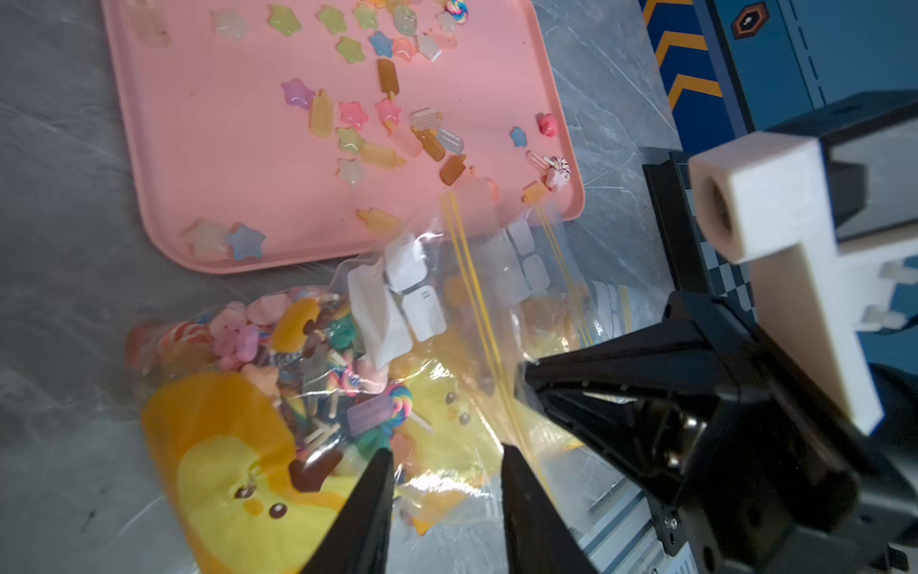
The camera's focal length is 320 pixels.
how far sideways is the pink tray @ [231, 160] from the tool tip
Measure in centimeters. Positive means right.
-13.8

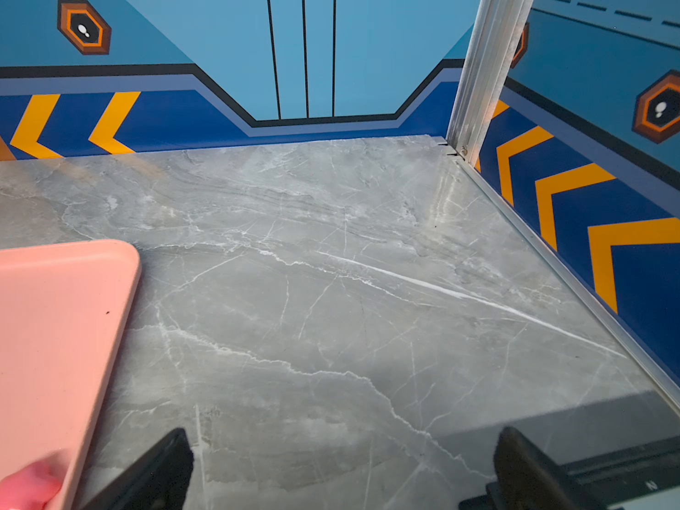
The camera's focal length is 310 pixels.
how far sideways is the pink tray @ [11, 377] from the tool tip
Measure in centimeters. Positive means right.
-19.3

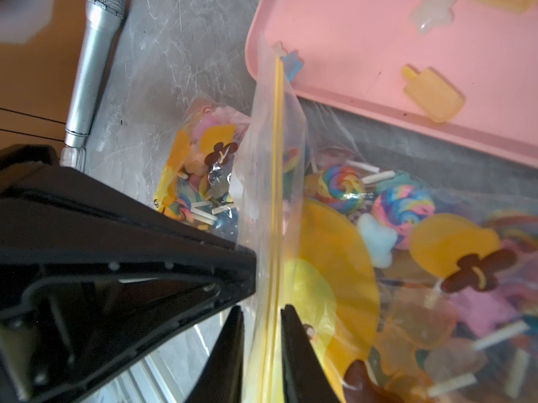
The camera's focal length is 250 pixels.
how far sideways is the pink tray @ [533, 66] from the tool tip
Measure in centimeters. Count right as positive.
+12.2

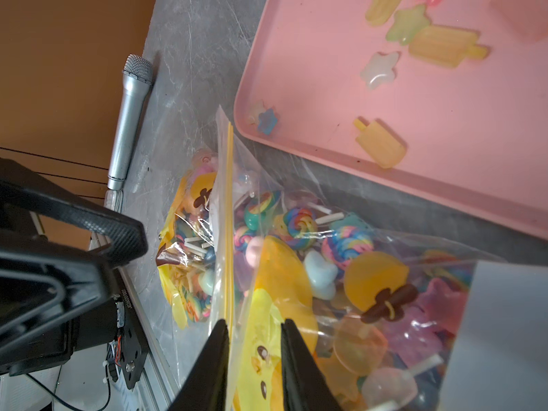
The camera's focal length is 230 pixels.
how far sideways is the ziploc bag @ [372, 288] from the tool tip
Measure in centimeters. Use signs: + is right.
+5.1

